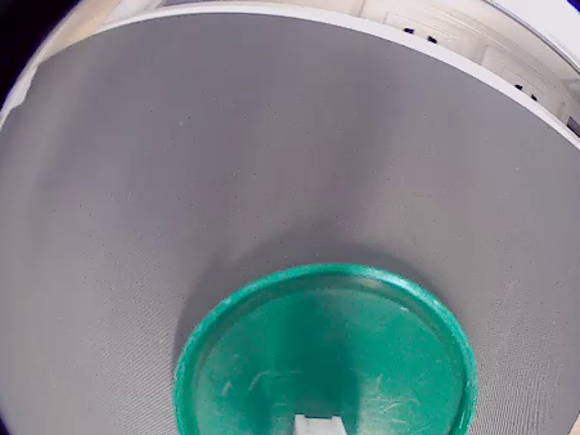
In this picture, how far from the camera is the surface at 476,258 in cm? No need to be exact.
=> Estimated at 9 cm.
how far between the surface at 545,336 and the surface at 476,258
In cm, please. No need to be exact.
=> Around 4 cm, point to point.
How far back from the lens is the surface at 547,403 in cm? No need to be exact.
=> 9 cm, roughly.
